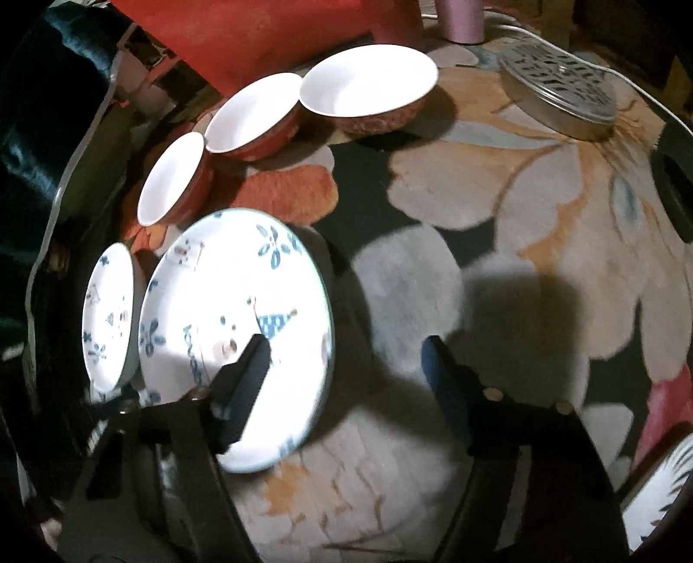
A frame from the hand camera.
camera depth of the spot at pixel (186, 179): 24.7 centimetres
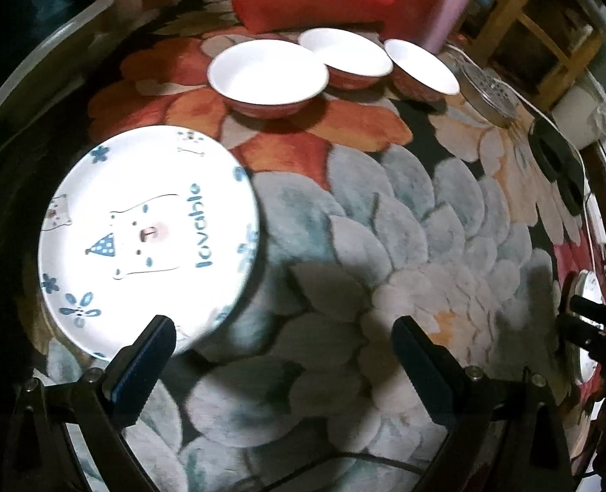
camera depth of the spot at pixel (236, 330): 18.3 centimetres
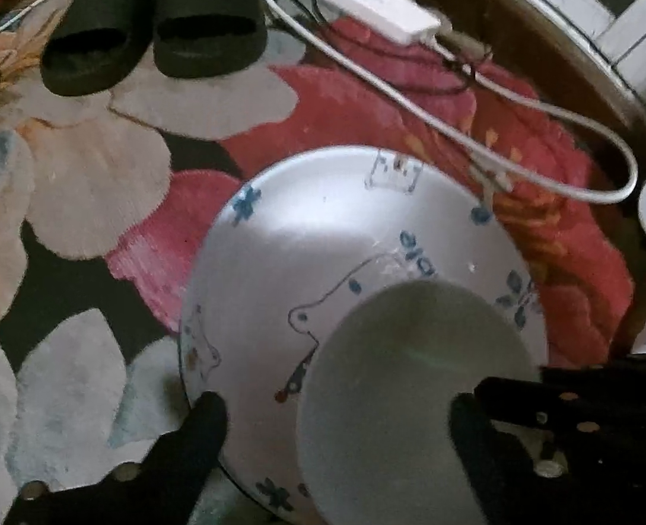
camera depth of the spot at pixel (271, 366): 15.5 centimetres
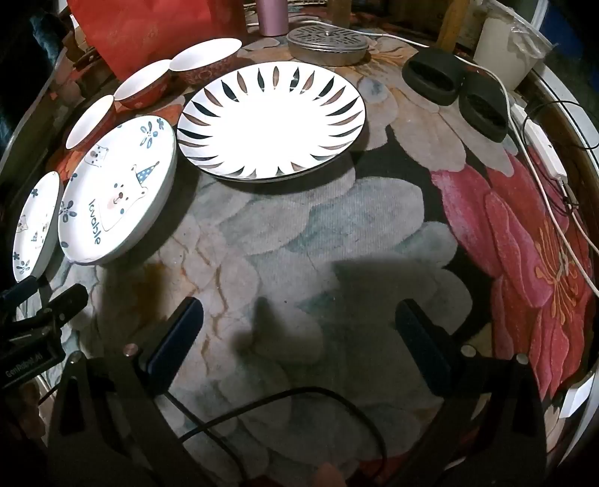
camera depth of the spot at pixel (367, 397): 14.1 centimetres
